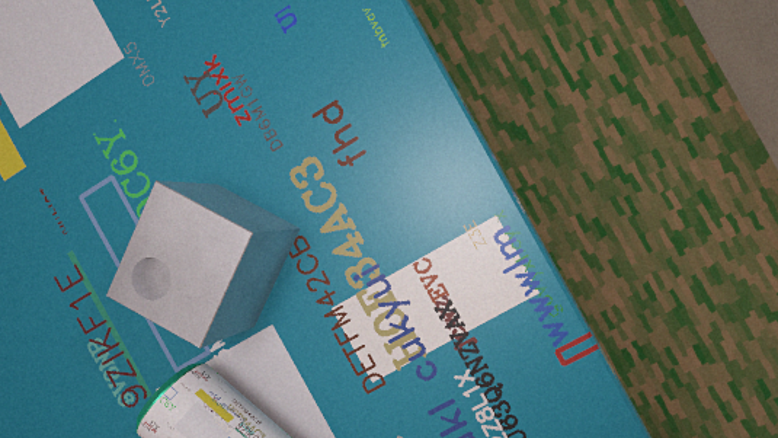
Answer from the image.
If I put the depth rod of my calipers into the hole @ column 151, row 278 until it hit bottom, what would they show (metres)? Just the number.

0.008

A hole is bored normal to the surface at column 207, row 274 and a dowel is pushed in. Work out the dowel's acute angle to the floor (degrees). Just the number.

90

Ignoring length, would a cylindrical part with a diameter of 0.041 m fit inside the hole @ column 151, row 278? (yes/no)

no

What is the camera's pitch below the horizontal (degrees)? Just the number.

76

